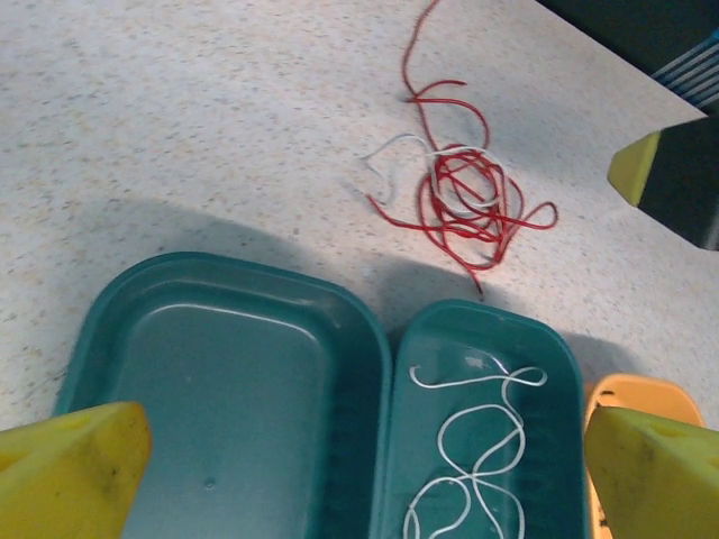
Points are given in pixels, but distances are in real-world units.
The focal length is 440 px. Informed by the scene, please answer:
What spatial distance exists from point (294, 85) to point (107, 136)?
150mm

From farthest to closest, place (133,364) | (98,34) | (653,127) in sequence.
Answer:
(653,127) → (98,34) → (133,364)

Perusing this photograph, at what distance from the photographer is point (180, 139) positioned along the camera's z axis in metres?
0.309

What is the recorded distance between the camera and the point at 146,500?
245 millimetres

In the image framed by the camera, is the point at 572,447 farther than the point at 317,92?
No

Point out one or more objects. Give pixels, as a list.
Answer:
- white cable (483,439)

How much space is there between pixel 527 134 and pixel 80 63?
0.417m

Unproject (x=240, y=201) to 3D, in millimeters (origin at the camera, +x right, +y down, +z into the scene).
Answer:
(-86, -49, 317)

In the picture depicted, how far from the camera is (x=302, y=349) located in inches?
11.99

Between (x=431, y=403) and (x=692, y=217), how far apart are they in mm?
218

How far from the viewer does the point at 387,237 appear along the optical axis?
0.365 m

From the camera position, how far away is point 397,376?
0.264m

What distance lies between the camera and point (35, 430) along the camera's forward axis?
0.077 metres

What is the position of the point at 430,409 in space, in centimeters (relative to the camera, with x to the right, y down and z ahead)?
(5.5, 10.9, 33.8)

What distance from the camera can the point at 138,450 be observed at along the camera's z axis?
91 millimetres

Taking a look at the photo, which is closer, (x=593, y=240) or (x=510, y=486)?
(x=510, y=486)

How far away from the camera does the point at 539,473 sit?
336mm

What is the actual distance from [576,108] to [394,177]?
0.994 feet
